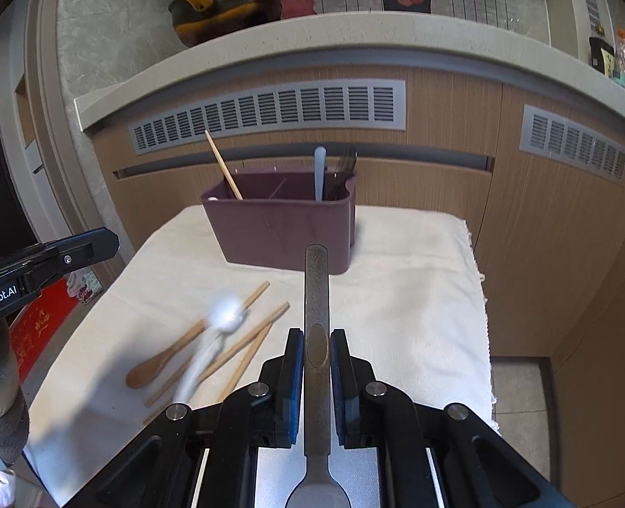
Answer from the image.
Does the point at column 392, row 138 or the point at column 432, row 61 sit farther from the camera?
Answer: the point at column 392, row 138
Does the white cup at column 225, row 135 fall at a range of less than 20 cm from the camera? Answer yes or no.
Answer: not in this picture
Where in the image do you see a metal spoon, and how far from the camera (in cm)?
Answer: column 316, row 363, 11 cm
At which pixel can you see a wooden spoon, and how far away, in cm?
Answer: column 177, row 345, 26 cm
